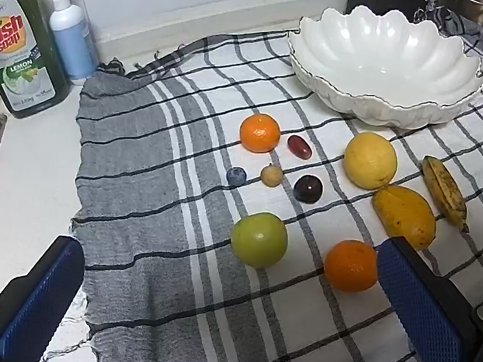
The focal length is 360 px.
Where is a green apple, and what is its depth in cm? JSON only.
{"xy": [258, 236], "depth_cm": 28.0}
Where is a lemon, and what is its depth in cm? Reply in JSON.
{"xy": [370, 161], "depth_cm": 32.8}
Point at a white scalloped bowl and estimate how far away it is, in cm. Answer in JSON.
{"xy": [386, 70], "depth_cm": 51.8}
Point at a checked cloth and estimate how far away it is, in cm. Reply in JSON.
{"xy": [210, 348], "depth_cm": 24.7}
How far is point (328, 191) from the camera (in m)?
0.36
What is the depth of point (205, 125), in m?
0.46
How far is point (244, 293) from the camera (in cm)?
28.2
